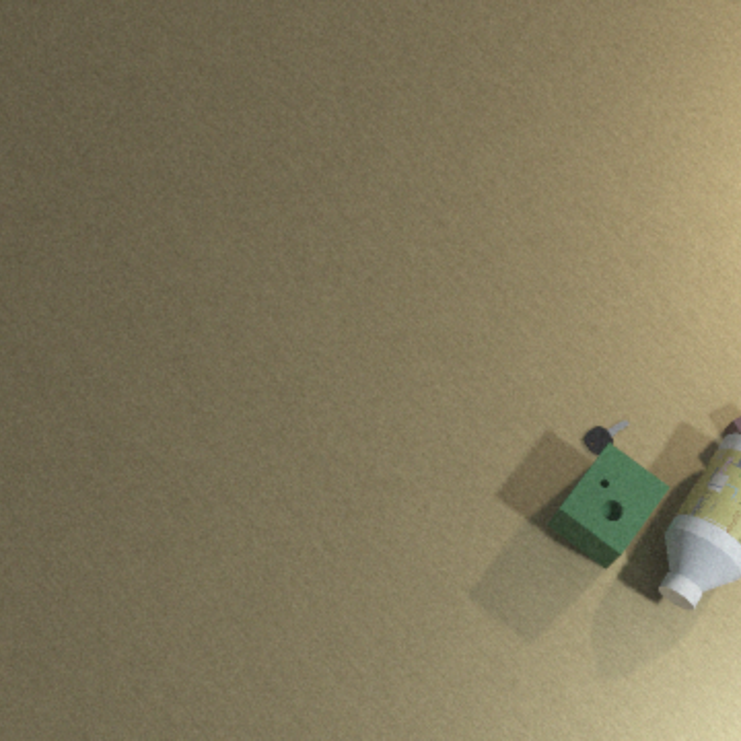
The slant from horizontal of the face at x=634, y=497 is 0°.
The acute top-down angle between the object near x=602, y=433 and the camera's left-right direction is 31°.
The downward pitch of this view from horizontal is 69°.
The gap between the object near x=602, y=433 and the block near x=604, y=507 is 0.6cm.
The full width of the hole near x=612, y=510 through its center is 1.6cm.
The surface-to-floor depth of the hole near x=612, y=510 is 1.1cm.
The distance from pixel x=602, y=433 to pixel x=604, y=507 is 8.3cm.
